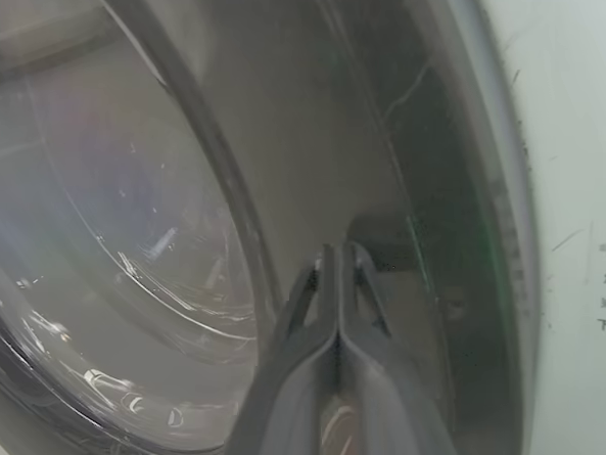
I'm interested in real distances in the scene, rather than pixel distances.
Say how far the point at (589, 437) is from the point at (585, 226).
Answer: They're about 71 mm apart.
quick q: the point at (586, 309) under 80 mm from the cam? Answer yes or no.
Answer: no
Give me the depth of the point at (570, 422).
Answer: 151 mm or so.
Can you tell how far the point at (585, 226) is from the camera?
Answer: 120 mm, roughly.
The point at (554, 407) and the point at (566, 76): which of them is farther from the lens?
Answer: I think the point at (554, 407).
